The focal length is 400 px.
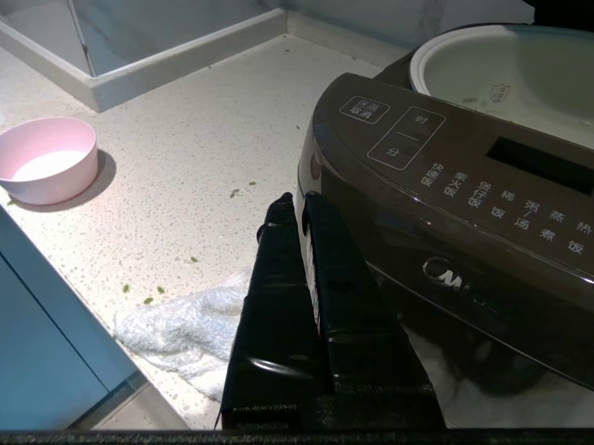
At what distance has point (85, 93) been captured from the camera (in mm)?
547

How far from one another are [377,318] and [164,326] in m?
0.253

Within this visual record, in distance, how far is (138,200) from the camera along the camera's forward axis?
435 millimetres

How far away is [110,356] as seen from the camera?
0.909m

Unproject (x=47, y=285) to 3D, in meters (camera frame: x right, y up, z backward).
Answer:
(-0.434, -0.110, -0.667)

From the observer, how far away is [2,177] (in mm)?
419

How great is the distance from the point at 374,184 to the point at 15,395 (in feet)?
2.901

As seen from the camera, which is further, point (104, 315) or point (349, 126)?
point (104, 315)

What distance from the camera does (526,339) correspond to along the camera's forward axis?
0.517ft

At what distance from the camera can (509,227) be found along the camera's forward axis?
0.155m

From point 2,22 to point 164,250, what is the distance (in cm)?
59.6

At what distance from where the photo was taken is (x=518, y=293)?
0.493ft

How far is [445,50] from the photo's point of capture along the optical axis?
1.121 feet

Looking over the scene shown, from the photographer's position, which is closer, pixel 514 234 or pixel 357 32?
pixel 514 234

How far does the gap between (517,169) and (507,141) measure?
0.060 ft

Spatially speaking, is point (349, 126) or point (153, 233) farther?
point (153, 233)

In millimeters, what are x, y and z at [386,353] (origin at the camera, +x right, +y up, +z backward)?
(17, -25, -76)

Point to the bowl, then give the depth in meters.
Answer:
[40,160], 0.465 meters
